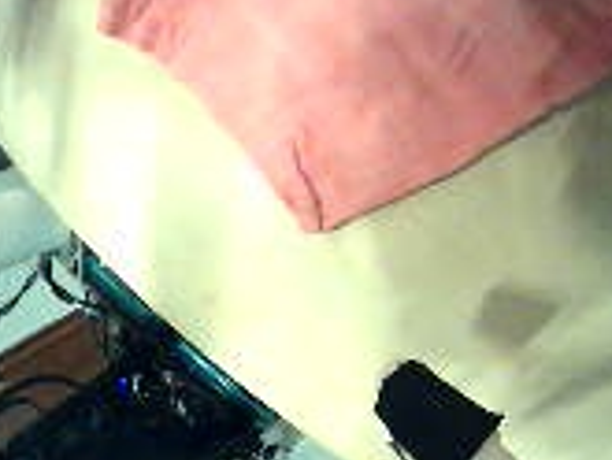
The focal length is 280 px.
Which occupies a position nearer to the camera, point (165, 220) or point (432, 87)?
point (432, 87)

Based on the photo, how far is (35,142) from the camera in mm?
210

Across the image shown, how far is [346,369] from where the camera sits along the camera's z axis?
0.440 ft

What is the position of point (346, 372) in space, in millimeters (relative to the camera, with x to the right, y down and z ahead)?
(23, 74, 135)

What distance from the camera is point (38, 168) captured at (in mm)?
219

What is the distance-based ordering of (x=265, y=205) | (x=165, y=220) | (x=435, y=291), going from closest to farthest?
(x=435, y=291), (x=265, y=205), (x=165, y=220)

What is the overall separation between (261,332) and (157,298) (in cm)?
9.1

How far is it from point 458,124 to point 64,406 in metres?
0.335

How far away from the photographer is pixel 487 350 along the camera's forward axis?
0.339ft

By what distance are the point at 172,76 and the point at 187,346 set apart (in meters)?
0.258

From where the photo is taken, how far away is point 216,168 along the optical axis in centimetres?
13.4

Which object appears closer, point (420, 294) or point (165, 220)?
point (420, 294)

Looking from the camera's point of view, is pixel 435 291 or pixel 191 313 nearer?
pixel 435 291

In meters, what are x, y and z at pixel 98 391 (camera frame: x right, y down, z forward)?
(-0.202, 0.152, 0.197)

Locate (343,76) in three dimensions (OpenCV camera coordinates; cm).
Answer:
(1.5, -5.8, 10.1)

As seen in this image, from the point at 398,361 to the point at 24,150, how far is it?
1.377 ft

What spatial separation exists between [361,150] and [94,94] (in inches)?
7.28

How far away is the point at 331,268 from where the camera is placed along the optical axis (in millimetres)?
124

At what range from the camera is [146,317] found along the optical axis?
28.9 cm

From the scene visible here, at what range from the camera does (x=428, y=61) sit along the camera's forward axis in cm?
8.6

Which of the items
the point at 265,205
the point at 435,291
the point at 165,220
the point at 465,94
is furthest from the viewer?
the point at 165,220

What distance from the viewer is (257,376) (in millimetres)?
163

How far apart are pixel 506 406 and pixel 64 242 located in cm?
45.7
